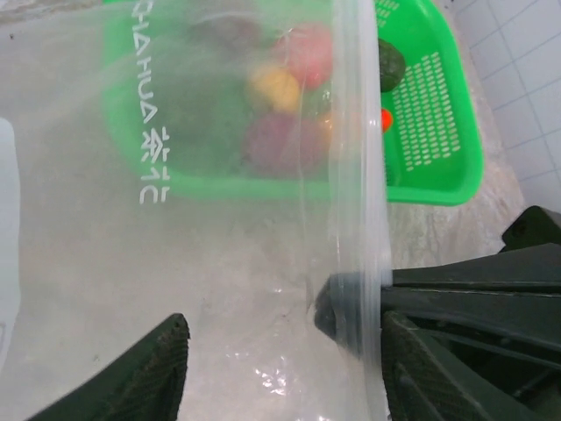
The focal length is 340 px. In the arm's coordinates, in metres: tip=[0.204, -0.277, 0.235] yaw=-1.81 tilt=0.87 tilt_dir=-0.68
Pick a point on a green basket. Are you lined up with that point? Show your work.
Green basket: at (433, 153)
Where the gripper would land if lowered vertically: (162, 317)
Offset right in the picture ≈ 0.288 m
Offset up in the picture ≈ 0.187 m
Picture right, in the arm's axes = (cos(yaw), sin(yaw)) = (cos(-1.81), sin(-1.81)) = (-0.237, -0.972)
Picture up, in the arm's axes = (-sin(yaw), cos(yaw)) = (0.972, -0.237)
Move = offset right × picture right + offset up × picture up = 0.288 × (-0.237, -0.972) + 0.187 × (0.972, -0.237) = (0.114, -0.324) m
New position = tip + move = (0.204, -0.277) + (0.114, -0.324) = (0.318, -0.601) m
Distance to move = √(0.114² + (-0.324)²) = 0.343 m
Lined up (within 0.02 m)? 0.343 ≥ 0.02, so no
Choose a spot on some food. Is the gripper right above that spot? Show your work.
Food: at (392, 61)
Where the gripper would land if lowered vertically: (162, 317)
Offset right in the picture ≈ 0.233 m
Offset up in the picture ≈ 0.296 m
Picture right, in the arm's axes = (cos(yaw), sin(yaw)) = (cos(-1.81), sin(-1.81)) = (-0.237, -0.972)
Picture up, in the arm's axes = (-sin(yaw), cos(yaw)) = (0.972, -0.237)
Move = offset right × picture right + offset up × picture up = 0.233 × (-0.237, -0.972) + 0.296 × (0.972, -0.237) = (0.232, -0.297) m
New position = tip + move = (0.204, -0.277) + (0.232, -0.297) = (0.436, -0.574) m
Distance to move = √(0.232² + (-0.297)²) = 0.377 m
Lined up (within 0.02 m)? 0.377 ≥ 0.02, so no
